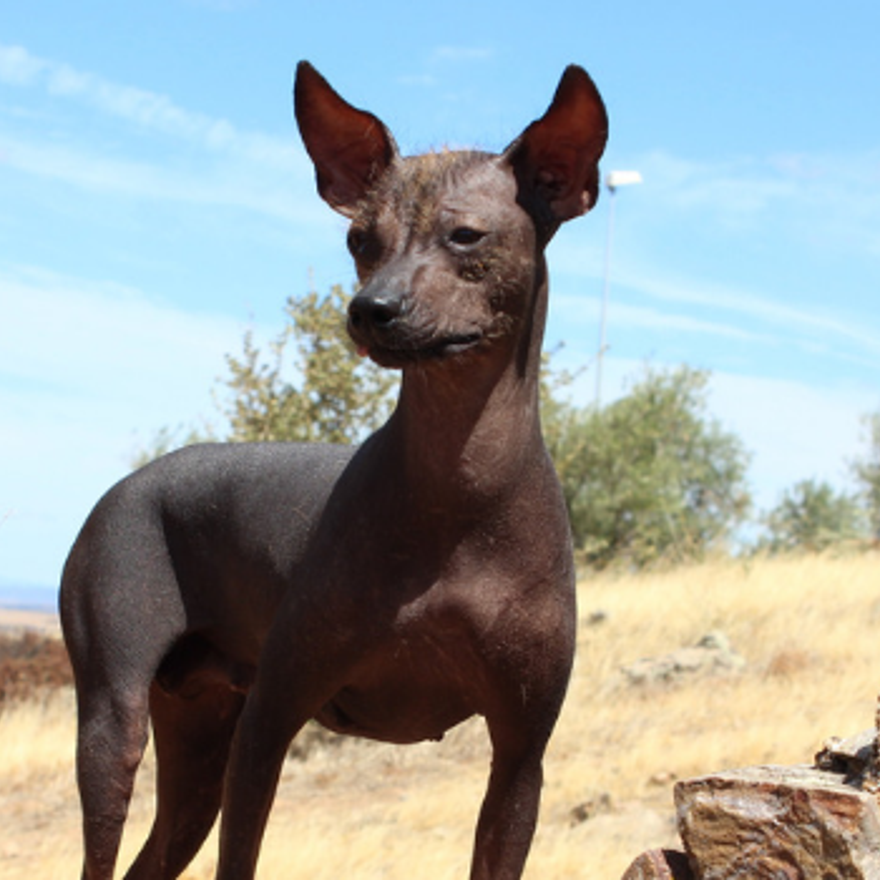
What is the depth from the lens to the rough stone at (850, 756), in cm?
421.9
